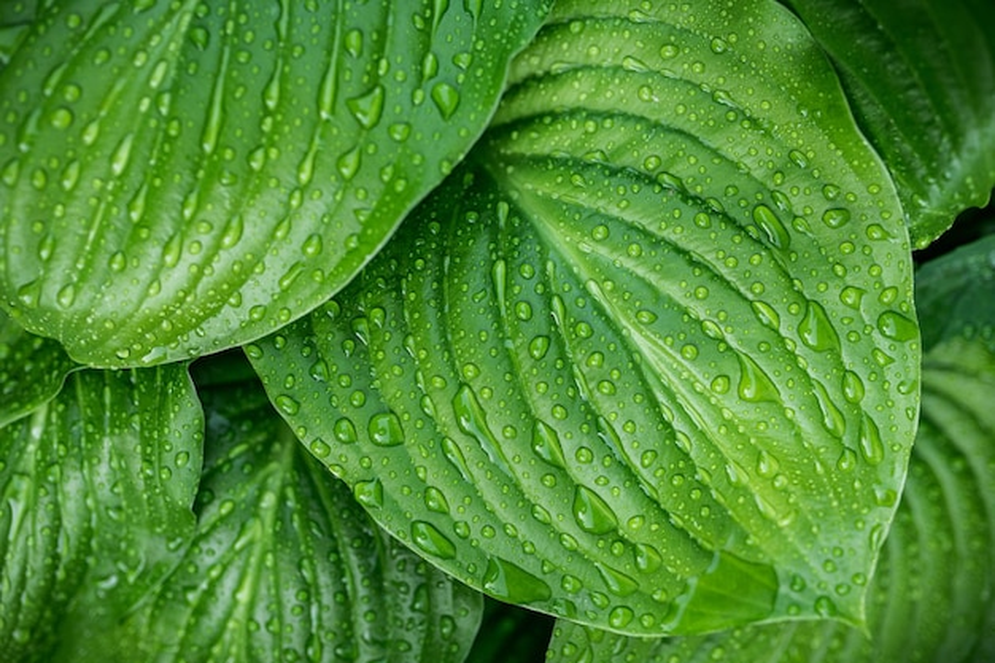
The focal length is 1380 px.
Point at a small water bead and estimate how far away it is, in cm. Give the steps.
Pixel: (514, 582)
Opposite edges: (483, 573), (550, 597)
Span in pixels = √((550 − 483)² + (597 − 573)²) = 71 px
True span ≈ 1.6 cm
Distance = focal length × true span / span in pixels = 1380 × 1.6 / 71 = 31.1 cm
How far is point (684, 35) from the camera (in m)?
0.322
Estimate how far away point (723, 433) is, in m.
0.302
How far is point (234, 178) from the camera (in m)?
0.296
